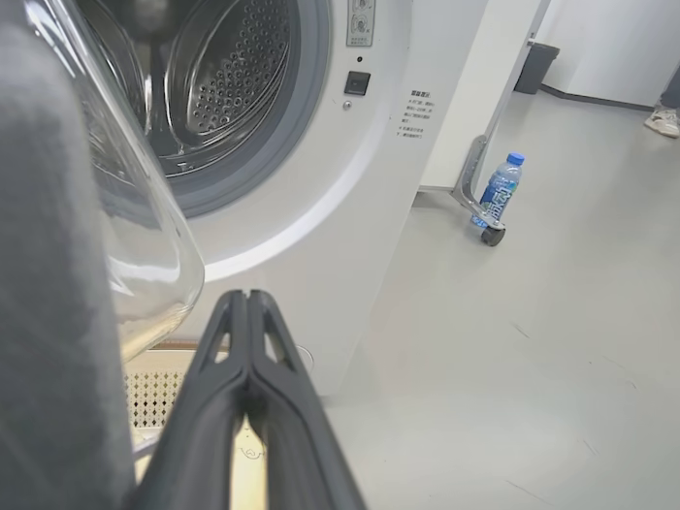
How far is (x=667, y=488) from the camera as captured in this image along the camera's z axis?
78.8 centimetres

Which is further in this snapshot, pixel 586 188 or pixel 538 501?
pixel 586 188

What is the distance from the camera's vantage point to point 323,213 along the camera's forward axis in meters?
0.51

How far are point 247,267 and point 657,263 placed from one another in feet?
4.34

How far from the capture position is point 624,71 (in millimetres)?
3101

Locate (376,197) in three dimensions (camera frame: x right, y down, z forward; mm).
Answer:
(36, -60, 514)

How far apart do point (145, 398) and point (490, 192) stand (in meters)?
1.09

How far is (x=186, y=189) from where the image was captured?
1.533 feet

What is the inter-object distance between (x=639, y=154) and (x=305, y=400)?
2745 mm

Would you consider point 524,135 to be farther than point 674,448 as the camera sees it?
Yes

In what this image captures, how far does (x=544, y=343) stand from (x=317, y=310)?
0.60 meters

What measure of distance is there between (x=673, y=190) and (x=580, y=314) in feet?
4.06

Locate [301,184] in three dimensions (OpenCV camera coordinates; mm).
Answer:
(-40, -73, 497)

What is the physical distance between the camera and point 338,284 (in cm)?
57.1

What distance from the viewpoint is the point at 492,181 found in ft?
4.45

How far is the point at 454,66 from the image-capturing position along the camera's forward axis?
0.46m

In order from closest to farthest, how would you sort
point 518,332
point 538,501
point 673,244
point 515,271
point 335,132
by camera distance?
point 335,132, point 538,501, point 518,332, point 515,271, point 673,244

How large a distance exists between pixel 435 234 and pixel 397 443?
0.69m

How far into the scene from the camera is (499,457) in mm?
744

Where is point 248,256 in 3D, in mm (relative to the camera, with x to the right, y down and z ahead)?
(-100, 2, 520)

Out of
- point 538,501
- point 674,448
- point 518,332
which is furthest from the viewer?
point 518,332

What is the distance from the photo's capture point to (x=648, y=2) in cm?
289.0
